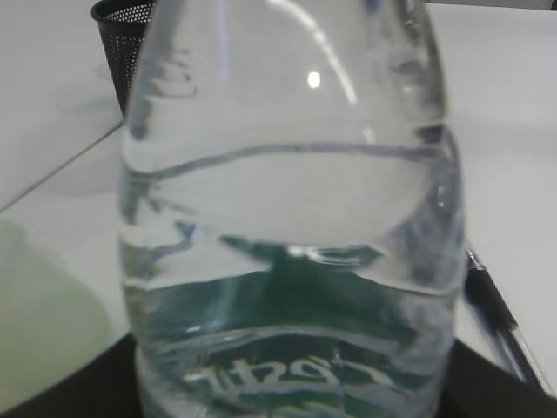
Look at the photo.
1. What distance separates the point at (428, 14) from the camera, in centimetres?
Depth: 56.7 cm.
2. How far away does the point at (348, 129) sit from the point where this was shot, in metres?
Looks like 0.318 m.
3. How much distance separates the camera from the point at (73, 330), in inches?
That's 7.4 in.
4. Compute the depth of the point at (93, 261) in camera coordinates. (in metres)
I'd say 0.222 m.
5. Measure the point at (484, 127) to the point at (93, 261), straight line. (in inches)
~11.3 in
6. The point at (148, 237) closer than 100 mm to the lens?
No.
